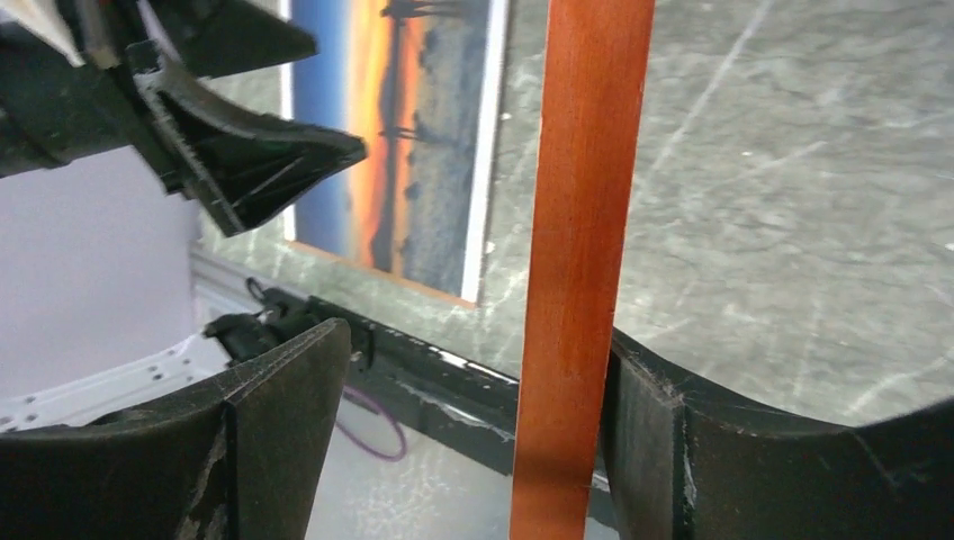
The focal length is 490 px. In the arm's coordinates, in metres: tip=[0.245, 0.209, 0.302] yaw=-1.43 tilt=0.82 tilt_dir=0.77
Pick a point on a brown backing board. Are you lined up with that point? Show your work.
Brown backing board: pixel (597, 30)
Where the gripper would land if lowered vertically: (676, 217)
Error right in the picture ≈ 0.046 m (measured parallel to the ground, though from here the point appears left of the landing spot)
Error up in the picture ≈ 0.074 m
Picture right, in the arm's axes = (cos(yaw), sin(yaw)) = (cos(-1.43), sin(-1.43)) = (0.140, -0.990)
Picture up, in the arm's axes = (-sin(yaw), cos(yaw)) = (0.990, 0.140)
Move = error right × picture right + error up × picture up = 0.046 × (0.140, -0.990) + 0.074 × (0.990, 0.140) = (0.080, -0.035) m
New position = tip + move = (0.245, 0.209) + (0.080, -0.035) = (0.325, 0.174) m
Distance to move = √(0.080² + (-0.035)²) = 0.087 m
Lined up (within 0.02 m)? 0.087 ≥ 0.02, so no
